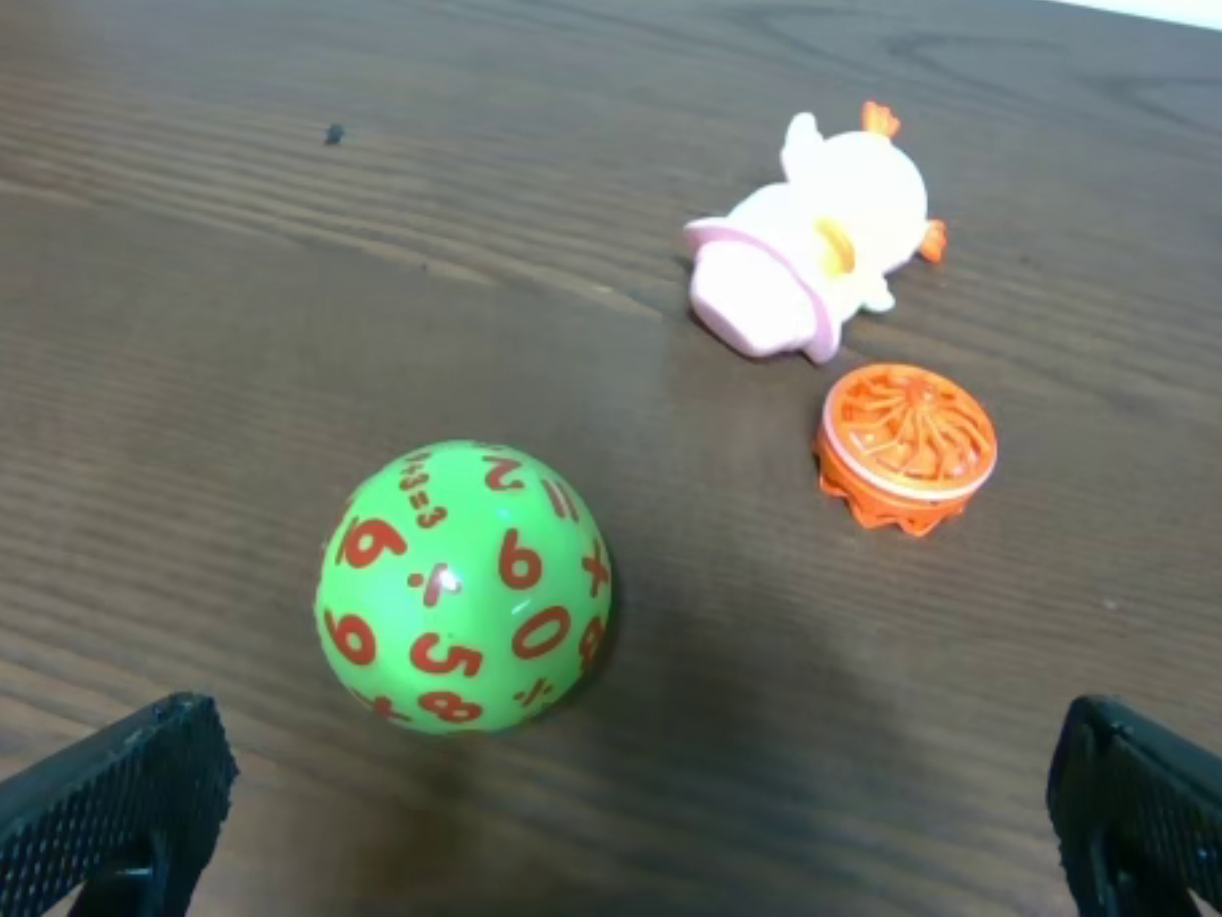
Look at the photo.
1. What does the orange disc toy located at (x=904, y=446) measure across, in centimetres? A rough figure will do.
5 centimetres
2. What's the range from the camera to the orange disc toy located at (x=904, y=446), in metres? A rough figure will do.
0.25 metres
